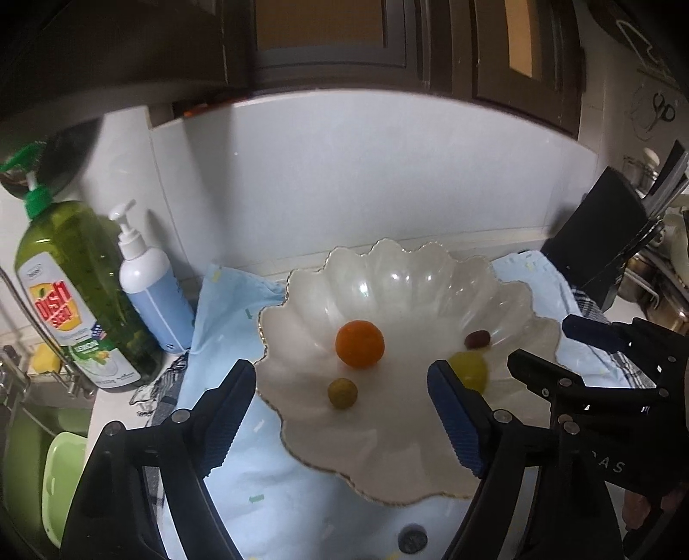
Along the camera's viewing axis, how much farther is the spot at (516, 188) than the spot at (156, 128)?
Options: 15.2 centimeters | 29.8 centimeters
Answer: 15.2 centimeters
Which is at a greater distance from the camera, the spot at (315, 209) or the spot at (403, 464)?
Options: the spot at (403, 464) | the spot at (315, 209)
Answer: the spot at (315, 209)
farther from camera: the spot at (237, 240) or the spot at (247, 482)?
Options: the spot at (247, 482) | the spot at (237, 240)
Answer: the spot at (237, 240)
